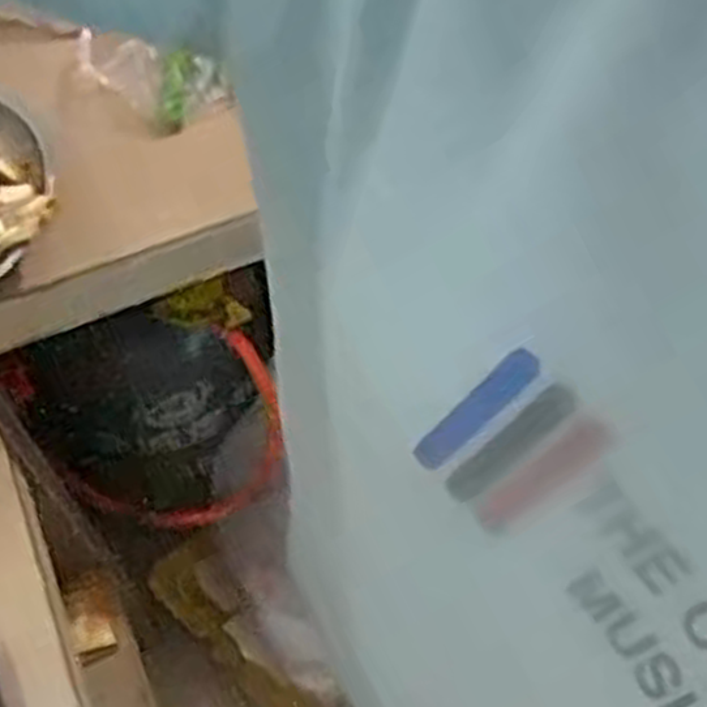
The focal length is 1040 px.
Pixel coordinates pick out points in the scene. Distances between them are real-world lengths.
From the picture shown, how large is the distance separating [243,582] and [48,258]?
572 millimetres

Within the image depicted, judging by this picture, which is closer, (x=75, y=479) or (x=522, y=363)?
(x=522, y=363)

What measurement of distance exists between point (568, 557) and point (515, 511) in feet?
0.052

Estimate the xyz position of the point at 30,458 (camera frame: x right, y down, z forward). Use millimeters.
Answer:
(-318, 105, 1012)

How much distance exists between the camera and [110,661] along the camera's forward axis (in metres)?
1.096

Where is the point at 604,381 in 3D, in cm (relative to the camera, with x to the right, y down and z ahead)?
(5.4, 0.6, 22.5)

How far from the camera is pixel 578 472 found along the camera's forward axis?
0.763 ft

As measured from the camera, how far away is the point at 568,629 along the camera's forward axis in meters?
0.248

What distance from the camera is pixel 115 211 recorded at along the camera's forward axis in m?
0.747

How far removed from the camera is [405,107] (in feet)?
0.797

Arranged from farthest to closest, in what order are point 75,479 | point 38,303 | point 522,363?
point 75,479, point 38,303, point 522,363

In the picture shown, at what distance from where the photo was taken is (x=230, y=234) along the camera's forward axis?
75.7cm

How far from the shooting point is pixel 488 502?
0.247m

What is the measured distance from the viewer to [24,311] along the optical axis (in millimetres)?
734

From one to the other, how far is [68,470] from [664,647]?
35.27 inches

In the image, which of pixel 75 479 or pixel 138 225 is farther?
pixel 75 479

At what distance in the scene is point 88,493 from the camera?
1.069 m

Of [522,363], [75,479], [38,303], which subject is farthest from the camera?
[75,479]

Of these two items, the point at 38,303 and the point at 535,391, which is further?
the point at 38,303

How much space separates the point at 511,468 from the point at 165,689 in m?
1.024

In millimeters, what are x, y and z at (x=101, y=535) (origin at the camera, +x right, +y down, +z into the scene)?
(-267, 193, 1083)

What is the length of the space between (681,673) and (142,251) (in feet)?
1.895

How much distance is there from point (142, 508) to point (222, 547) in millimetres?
112
